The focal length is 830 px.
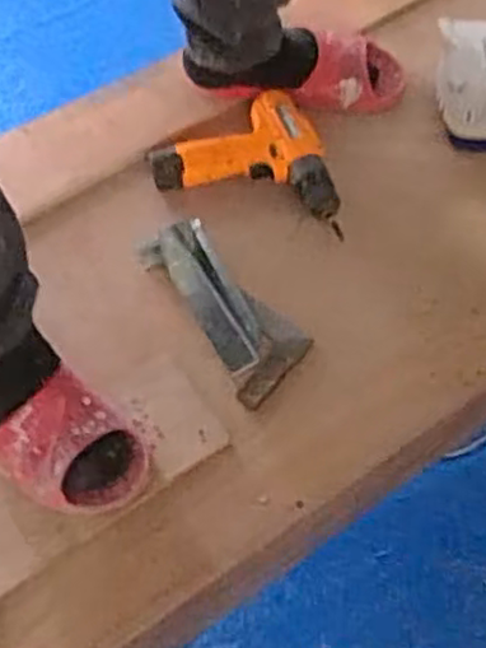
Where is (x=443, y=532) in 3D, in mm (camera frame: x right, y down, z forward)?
(381, 389, 1629)

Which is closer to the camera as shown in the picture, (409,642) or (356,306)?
(356,306)

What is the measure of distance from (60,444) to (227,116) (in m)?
0.469

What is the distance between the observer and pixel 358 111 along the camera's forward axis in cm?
102.9

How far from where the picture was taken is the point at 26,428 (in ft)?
2.656

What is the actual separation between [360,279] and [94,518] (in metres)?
0.390

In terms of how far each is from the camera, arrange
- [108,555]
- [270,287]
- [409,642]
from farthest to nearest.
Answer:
1. [409,642]
2. [270,287]
3. [108,555]

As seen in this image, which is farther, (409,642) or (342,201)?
(409,642)

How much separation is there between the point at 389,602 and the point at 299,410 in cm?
83.9

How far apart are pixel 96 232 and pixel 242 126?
0.756 feet

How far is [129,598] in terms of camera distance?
2.617ft

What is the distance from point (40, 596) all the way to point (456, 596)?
98.7 centimetres

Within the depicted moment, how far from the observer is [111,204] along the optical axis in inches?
38.99

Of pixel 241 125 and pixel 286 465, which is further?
pixel 241 125

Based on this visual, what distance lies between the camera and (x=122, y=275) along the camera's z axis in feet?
3.109

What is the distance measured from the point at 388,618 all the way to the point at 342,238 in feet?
2.881

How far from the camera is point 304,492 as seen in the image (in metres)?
0.838

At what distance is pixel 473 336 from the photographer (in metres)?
0.926

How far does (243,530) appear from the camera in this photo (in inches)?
32.09

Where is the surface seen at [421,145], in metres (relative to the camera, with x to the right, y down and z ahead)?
(0.228, -0.229, 1.038)

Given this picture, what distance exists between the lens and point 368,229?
3.205 feet

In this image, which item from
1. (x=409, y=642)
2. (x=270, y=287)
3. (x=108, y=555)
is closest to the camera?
(x=108, y=555)

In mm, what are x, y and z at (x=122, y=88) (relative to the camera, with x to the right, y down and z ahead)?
(-160, -316, 1077)
